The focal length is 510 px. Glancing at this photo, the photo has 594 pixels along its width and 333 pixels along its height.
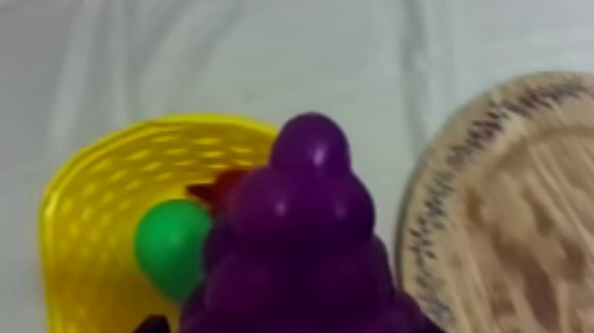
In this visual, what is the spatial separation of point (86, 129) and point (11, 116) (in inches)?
3.96

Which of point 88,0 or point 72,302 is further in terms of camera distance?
point 88,0

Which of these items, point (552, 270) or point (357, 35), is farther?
point (357, 35)

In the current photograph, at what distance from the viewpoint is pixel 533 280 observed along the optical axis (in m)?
0.38

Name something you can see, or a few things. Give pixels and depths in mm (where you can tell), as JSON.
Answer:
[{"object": "green toy fruit", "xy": [170, 243], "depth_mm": 363}, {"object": "small red fruit", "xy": [223, 187]}]

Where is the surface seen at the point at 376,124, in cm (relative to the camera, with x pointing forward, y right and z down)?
(43.5, 6.9, -3.6)

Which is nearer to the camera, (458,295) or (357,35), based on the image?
(458,295)

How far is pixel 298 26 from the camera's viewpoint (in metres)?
0.47

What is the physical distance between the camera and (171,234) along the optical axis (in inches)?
14.36

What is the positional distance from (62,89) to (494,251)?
0.44m

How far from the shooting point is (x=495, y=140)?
0.41 metres

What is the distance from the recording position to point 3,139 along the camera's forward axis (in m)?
0.47

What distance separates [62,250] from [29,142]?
0.19 metres

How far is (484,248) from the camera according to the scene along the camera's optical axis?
39.4 cm

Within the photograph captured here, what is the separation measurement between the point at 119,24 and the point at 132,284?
0.892 feet

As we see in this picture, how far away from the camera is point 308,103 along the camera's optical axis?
44.7cm

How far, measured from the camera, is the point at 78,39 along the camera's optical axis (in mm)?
490

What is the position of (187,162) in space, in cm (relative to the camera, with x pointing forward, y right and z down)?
(37.8, -8.3, -0.3)
